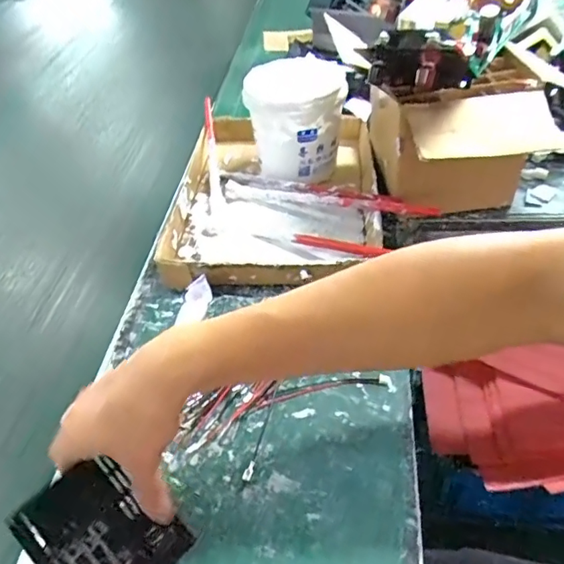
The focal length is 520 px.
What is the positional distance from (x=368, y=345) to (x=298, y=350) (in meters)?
0.046

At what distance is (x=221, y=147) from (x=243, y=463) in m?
0.493

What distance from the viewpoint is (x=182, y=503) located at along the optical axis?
1.303 feet

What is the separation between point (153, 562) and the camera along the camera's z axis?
0.356 meters

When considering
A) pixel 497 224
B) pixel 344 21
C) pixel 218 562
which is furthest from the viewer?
pixel 344 21

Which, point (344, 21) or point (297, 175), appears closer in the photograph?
point (297, 175)

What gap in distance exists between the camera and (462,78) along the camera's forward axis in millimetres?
515

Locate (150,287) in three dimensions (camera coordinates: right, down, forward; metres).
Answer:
(-0.145, 0.006, 0.574)

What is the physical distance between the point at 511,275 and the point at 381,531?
0.665 feet

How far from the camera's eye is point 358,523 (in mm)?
378

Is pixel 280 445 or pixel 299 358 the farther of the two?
pixel 280 445

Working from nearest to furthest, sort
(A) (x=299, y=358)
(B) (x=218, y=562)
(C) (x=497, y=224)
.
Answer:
(A) (x=299, y=358)
(B) (x=218, y=562)
(C) (x=497, y=224)

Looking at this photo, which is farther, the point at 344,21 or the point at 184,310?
the point at 344,21

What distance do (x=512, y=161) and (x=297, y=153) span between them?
26.1 centimetres

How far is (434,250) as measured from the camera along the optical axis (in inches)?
12.58

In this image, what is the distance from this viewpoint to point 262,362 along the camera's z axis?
0.320 m

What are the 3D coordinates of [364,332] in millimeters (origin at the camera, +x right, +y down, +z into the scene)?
(52, 32, 327)

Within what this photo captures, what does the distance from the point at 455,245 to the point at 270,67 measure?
0.480 m

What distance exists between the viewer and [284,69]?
2.312ft

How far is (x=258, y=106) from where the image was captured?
2.091 ft

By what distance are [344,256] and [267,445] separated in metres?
0.226

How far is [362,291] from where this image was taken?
0.314m

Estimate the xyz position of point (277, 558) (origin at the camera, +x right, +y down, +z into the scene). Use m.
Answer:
(-0.003, 0.194, 0.366)
